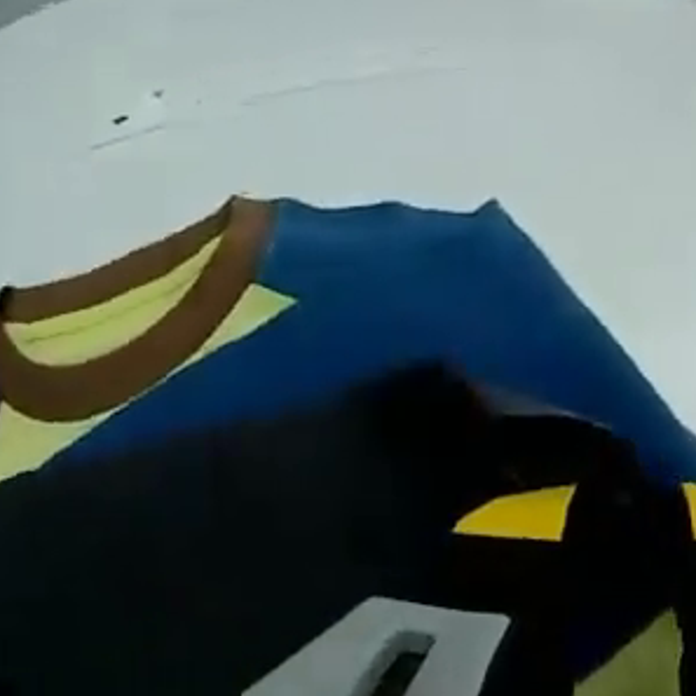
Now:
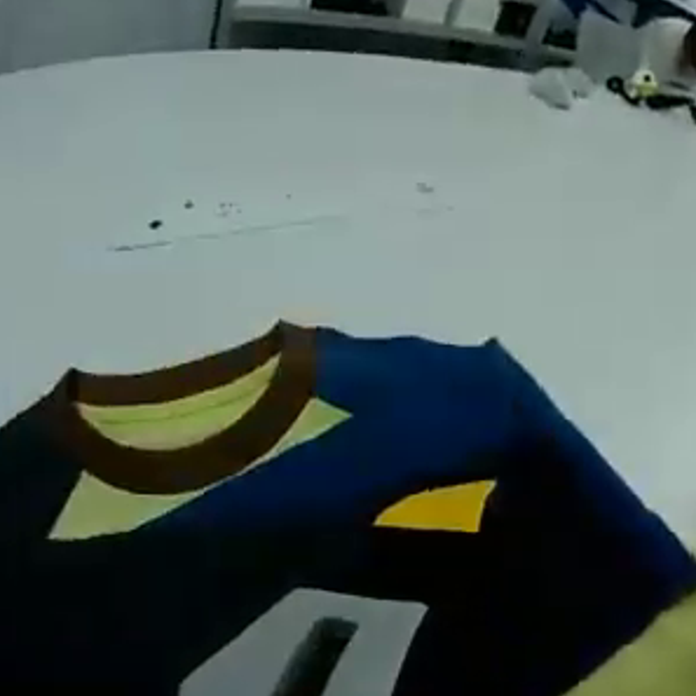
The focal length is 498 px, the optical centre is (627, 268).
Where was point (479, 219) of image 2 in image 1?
[487, 80]
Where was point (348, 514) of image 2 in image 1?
[280, 430]
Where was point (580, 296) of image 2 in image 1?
[602, 158]
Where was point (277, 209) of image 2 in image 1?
[256, 86]
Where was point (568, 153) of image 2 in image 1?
[594, 23]
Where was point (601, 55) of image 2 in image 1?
out of view
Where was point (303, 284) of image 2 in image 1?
[271, 157]
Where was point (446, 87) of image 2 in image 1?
out of view
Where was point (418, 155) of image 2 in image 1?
[423, 25]
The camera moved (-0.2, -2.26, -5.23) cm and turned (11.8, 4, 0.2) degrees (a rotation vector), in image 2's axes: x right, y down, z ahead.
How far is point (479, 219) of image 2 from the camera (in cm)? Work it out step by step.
Same point in image 1: (487, 80)
Lens distortion: too large to triangulate
Estimated depth: about 37.6 cm
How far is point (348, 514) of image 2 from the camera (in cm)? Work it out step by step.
Same point in image 1: (280, 430)
Lens distortion: too large to triangulate
Estimated depth: about 13.9 cm
